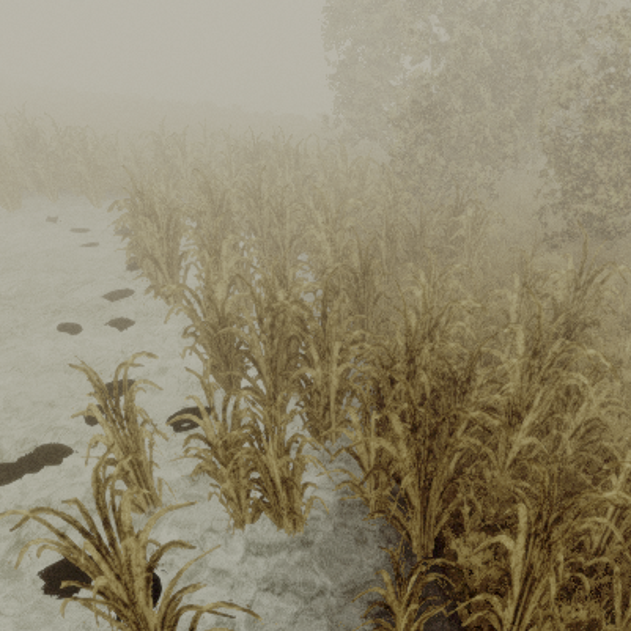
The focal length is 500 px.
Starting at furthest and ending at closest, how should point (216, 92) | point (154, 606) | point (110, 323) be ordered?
point (216, 92)
point (110, 323)
point (154, 606)

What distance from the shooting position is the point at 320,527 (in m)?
4.75

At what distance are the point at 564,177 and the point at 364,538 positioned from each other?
818 cm

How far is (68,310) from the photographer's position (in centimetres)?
899

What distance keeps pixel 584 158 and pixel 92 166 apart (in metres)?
11.2

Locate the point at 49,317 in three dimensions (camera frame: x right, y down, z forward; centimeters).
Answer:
(-454, 7, 878)

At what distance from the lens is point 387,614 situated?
12.9ft

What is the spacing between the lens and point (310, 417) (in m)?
5.41

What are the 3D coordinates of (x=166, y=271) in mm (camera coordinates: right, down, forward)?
(-2441, -682, 8428)

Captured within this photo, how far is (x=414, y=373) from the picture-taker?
482 cm

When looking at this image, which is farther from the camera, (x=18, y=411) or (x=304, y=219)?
(x=304, y=219)

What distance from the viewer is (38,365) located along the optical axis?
752cm

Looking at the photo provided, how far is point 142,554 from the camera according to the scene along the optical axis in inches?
130

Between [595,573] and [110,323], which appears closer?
[595,573]

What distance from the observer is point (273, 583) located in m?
4.27

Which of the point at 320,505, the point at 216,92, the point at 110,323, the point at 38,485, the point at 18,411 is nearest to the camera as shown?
the point at 320,505

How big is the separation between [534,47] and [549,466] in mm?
10210

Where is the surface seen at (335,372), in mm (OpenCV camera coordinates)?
(214, 597, 5103)

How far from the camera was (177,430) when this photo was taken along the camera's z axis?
5824 mm

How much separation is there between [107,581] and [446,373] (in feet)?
12.3

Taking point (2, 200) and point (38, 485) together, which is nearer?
point (38, 485)

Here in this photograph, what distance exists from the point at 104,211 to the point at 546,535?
13.2 metres
